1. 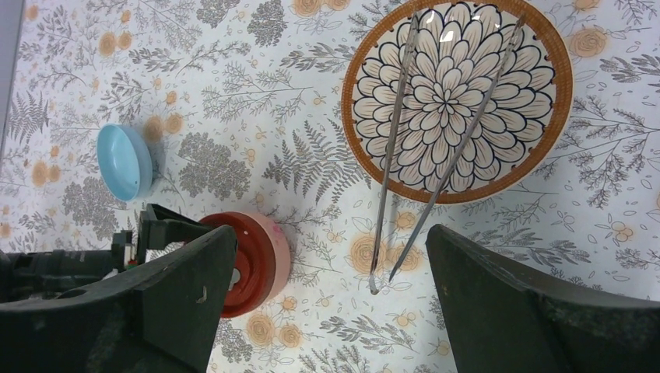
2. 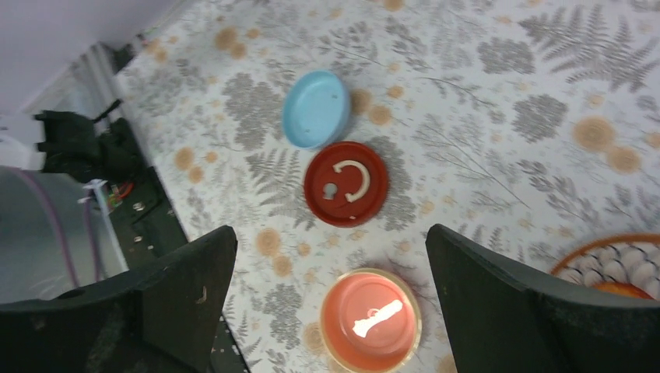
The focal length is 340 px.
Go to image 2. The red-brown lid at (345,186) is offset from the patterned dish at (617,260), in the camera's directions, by 27.3cm to the left, 7.5cm up and 10.7cm forward.
